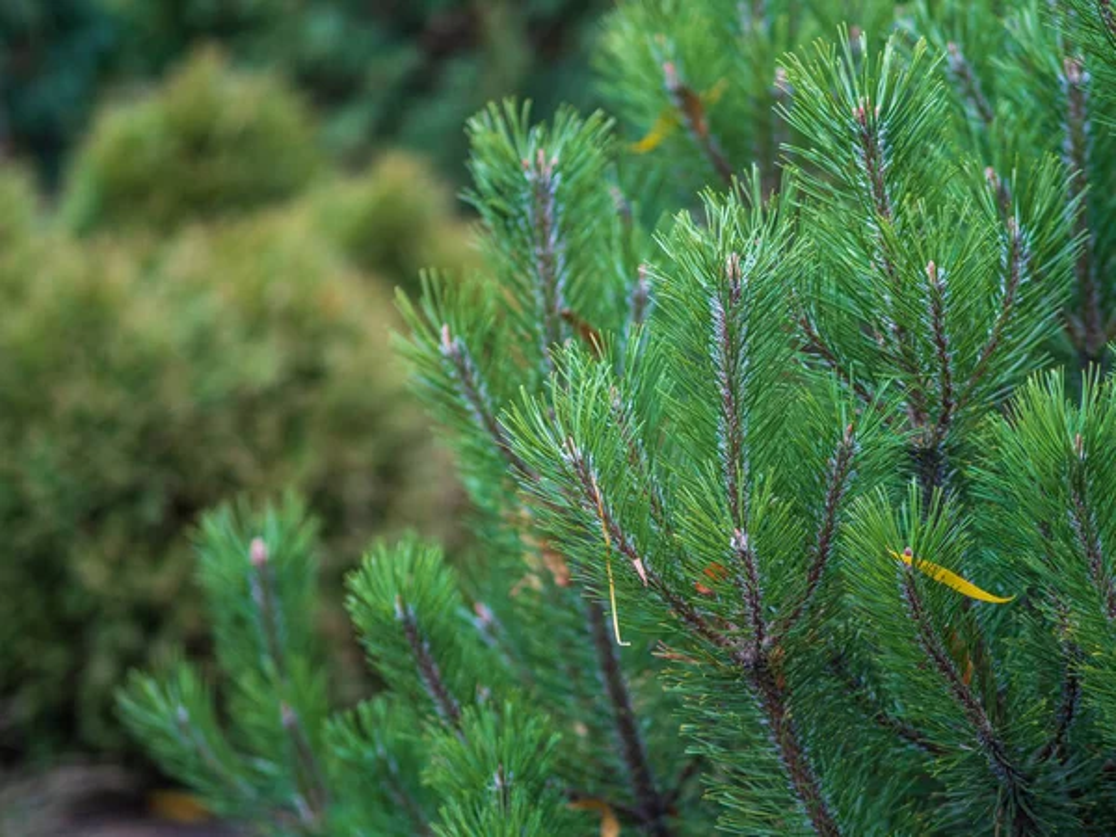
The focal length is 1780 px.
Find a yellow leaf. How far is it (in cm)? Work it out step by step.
Location: (947, 577)
Opposite edges: (888, 551), (1005, 603)
Span in the image = √((1005 - 888)² + (603 - 551)²) = 128 px
Real span ≈ 4.6 cm
Distance from the camera = focal length × real span / span in the image = 1780 × 4.6 / 128 = 64.0 cm
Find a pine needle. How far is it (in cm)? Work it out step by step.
Location: (607, 560)
Opposite edges: (594, 475), (620, 644)
Span in the image = √((620 - 594)² + (644 - 475)²) = 171 px
Real span ≈ 6.2 cm
Distance from the camera = focal length × real span / span in the image = 1780 × 6.2 / 171 = 64.5 cm
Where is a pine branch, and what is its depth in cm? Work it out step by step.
Location: (888, 263)
Opposite edges: (865, 99), (917, 426)
Span in the image = √((917 - 865)² + (426 - 99)²) = 331 px
Real span ≈ 12.1 cm
Distance from the camera = focal length × real span / span in the image = 1780 × 12.1 / 331 = 65.1 cm
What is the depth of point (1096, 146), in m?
0.759
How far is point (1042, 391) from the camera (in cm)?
62.0
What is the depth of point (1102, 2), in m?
0.661
